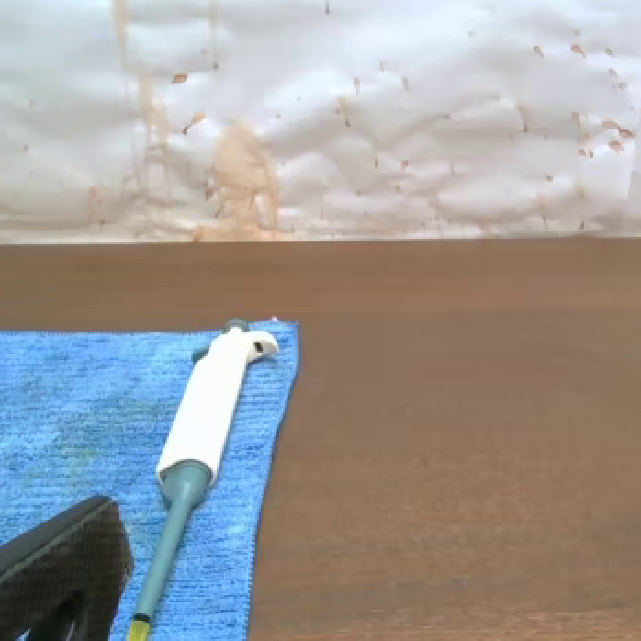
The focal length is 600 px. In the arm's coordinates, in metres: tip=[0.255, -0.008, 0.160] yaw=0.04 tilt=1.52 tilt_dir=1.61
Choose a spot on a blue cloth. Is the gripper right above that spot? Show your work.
Blue cloth: at (0, 423)
Spot straight below the gripper: below the image
Offset right in the image ≈ -0.256 m
Offset up in the image ≈ 0.201 m
Image right, in the arm's axes = (cos(yaw), sin(yaw)) = (cos(0.04), sin(0.04)) = (0.999, 0.040)
Image up, in the arm's axes = (-sin(yaw), cos(yaw)) = (-0.040, 0.999)
Move = offset right × image right + offset up × image up = -0.256 × (0.999, 0.040) + 0.201 × (-0.040, 0.999) = (-0.264, 0.191) m
Goal = tip + move = (0.255, -0.008) + (-0.264, 0.191) = (-0.009, 0.183) m
Length of the move = √((-0.264)² + 0.191²) = 0.326 m
Lined up (within 0.02 m)? 0.326 ≥ 0.02, so no
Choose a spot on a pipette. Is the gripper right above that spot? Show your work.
Pipette: at (193, 450)
Spot straight below the gripper: below the image
Offset right in the image ≈ -0.117 m
Offset up in the image ≈ 0.166 m
Image right, in the arm's axes = (cos(yaw), sin(yaw)) = (cos(0.04), sin(0.04)) = (0.999, 0.040)
Image up, in the arm's axes = (-sin(yaw), cos(yaw)) = (-0.040, 0.999)
Move = offset right × image right + offset up × image up = -0.117 × (0.999, 0.040) + 0.166 × (-0.040, 0.999) = (-0.124, 0.161) m
Goal = tip + move = (0.255, -0.008) + (-0.124, 0.161) = (0.131, 0.153) m
Length of the move = √((-0.124)² + 0.161²) = 0.203 m
Lined up (within 0.02 m)? 0.203 ≥ 0.02, so no
